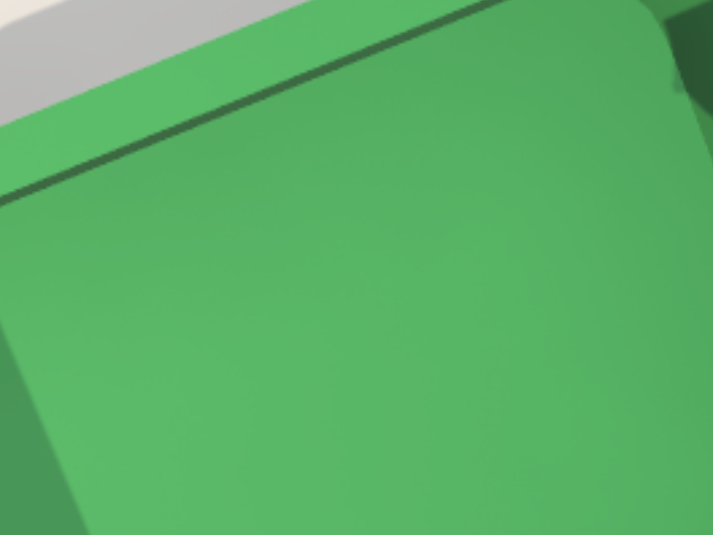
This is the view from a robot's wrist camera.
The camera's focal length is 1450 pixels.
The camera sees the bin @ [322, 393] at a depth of 243 mm.
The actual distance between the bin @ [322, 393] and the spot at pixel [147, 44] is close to 65 mm.
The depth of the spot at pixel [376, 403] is 244 mm.
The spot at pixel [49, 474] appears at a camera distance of 240 mm.
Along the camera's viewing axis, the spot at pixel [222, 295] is 240 mm out.
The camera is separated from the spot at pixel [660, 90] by 245 mm.
